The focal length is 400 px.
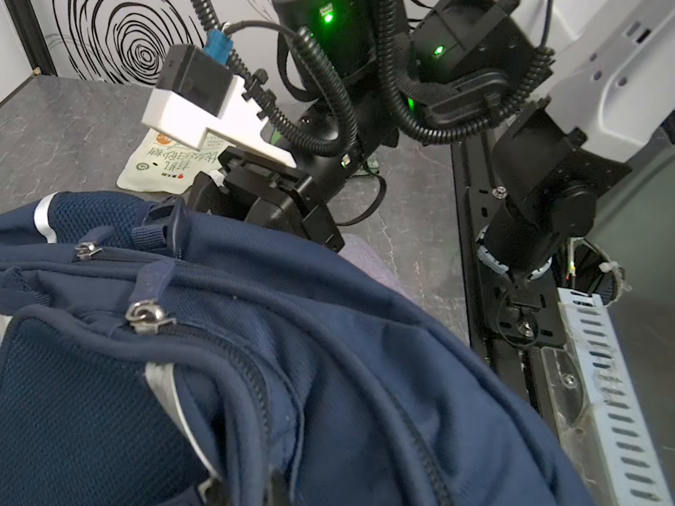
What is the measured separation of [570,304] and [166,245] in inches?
16.50

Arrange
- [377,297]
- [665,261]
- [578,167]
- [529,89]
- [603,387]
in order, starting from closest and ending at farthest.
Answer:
[377,297] → [529,89] → [578,167] → [603,387] → [665,261]

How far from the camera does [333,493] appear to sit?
10.4 centimetres

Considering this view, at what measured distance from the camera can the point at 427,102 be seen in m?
0.273

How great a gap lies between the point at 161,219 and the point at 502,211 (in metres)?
0.353

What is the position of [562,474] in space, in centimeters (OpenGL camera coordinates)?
(6.5, -6.3, -13.8)

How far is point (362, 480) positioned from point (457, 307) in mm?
354

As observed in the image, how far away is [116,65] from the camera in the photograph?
26.67 inches

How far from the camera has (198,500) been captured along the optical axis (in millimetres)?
86

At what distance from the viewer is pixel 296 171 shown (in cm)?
24.9

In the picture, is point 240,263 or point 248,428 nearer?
point 248,428

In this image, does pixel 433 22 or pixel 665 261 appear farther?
pixel 665 261

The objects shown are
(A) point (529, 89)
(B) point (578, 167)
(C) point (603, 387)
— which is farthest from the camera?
(C) point (603, 387)

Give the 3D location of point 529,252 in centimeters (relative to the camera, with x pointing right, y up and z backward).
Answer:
(17.4, 0.0, -43.1)

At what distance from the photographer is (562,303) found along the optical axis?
45.9 cm

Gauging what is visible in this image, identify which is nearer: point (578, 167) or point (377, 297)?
point (377, 297)

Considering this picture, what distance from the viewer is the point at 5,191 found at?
1.469ft

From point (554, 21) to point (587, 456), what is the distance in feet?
0.984

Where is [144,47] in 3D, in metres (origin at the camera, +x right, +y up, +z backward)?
(-0.341, 0.340, -0.654)

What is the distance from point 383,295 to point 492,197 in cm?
41.1

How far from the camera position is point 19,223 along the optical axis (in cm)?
18.9

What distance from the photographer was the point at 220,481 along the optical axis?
8.3cm

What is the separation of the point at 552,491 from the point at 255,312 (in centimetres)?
10.1
